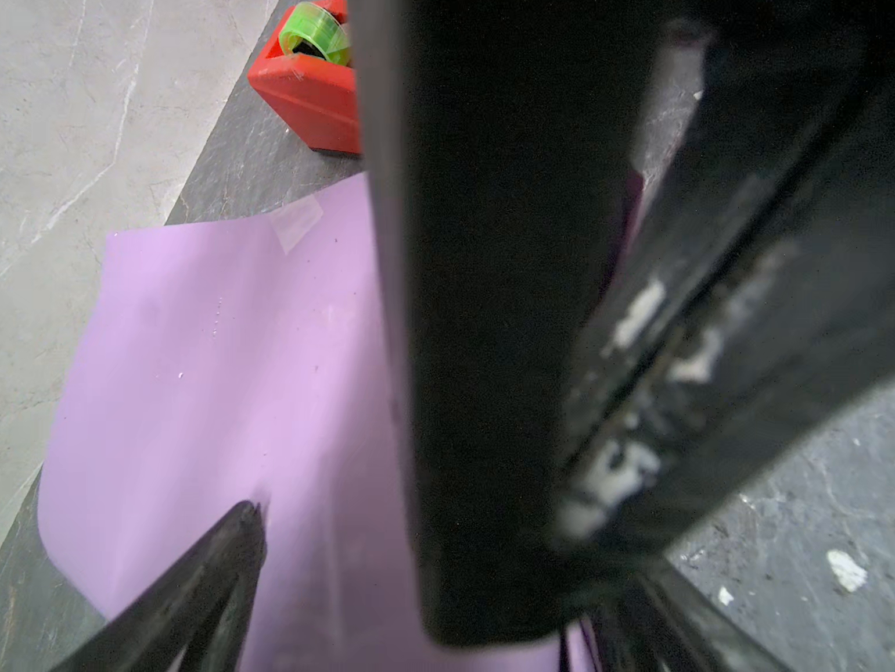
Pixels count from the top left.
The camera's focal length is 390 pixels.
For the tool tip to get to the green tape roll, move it 6 centimetres left, 12 centimetres up and 20 centimetres forward.
